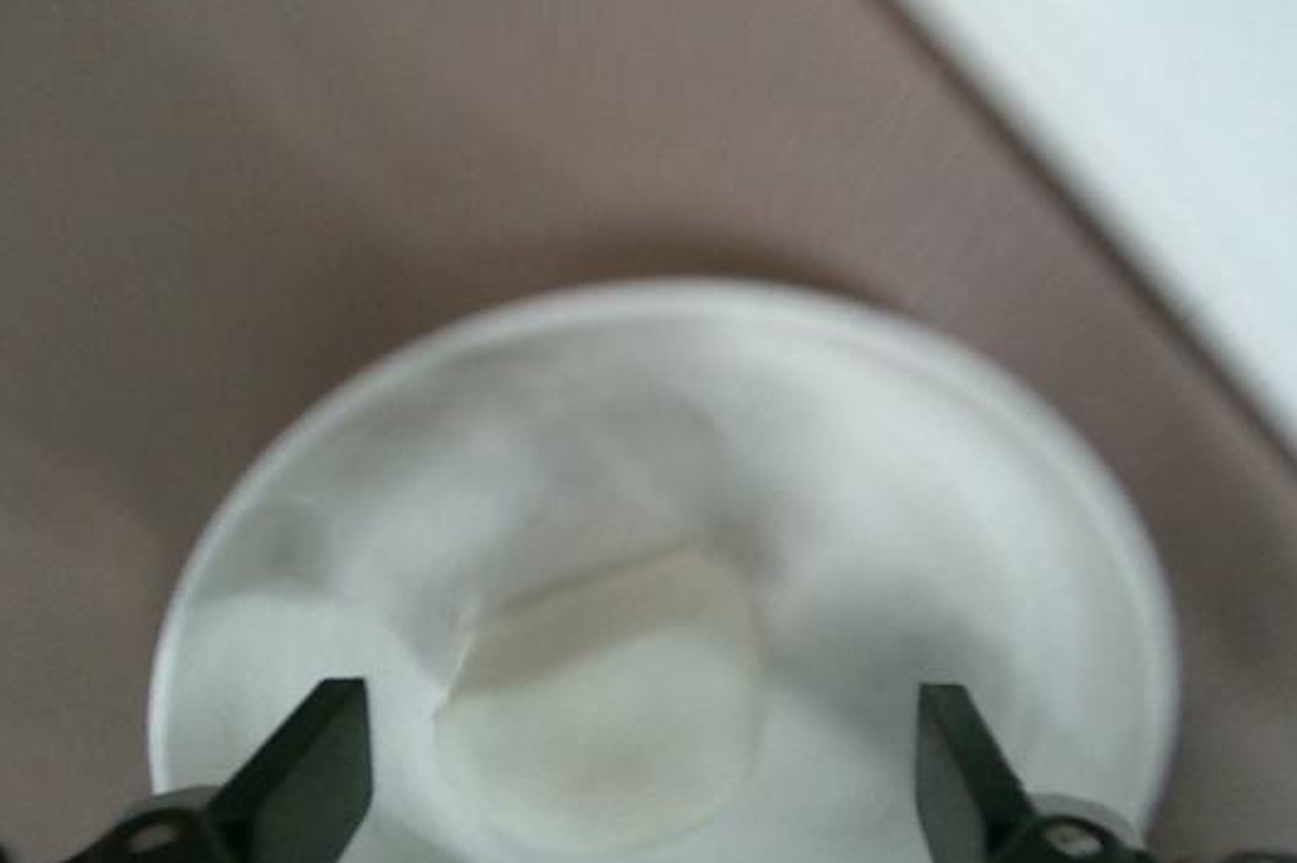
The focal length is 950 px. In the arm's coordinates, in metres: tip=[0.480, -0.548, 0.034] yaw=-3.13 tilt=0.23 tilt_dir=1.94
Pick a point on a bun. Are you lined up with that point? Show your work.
Bun: at (608, 700)
Spot straight below the gripper: (641, 700)
Offset right in the image: about -0.007 m
Offset up in the image: about 0.000 m
Image right, in the arm's axes = (cos(yaw), sin(yaw)) = (cos(-3.13), sin(-3.13)) = (-1.000, -0.012)
Image up, in the arm's axes = (-sin(yaw), cos(yaw)) = (0.012, -1.000)
Move = offset right * image right + offset up * image up = -0.007 * (-1.000, -0.012) + 0.000 * (0.012, -1.000) = (0.007, 0.000) m
Goal = tip + move = (0.480, -0.548) + (0.007, 0.000) = (0.487, -0.548) m
Length of the move = sqrt(0.007^2 + 0.000^2) = 0.007 m
Lined up (within 0.02 m)? 0.007 < 0.02, so yes
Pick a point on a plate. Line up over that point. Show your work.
Plate: at (893, 498)
Spot straight below the gripper: (641, 700)
Offset right in the image: about 0.049 m
Offset up in the image: about 0.032 m
Image right, in the arm's axes = (cos(yaw), sin(yaw)) = (cos(-3.13), sin(-3.13)) = (-1.000, -0.012)
Image up, in the arm's axes = (-sin(yaw), cos(yaw)) = (0.012, -1.000)
Move = offset right * image right + offset up * image up = 0.049 * (-1.000, -0.012) + 0.032 * (0.012, -1.000) = (-0.049, -0.033) m
Goal = tip + move = (0.480, -0.548) + (-0.049, -0.033) = (0.431, -0.581) m
Length of the move = sqrt((-0.049)^2 + (-0.033)^2) = 0.059 m
Lined up already (within 0.02 m)? 0.059 >= 0.02, so no
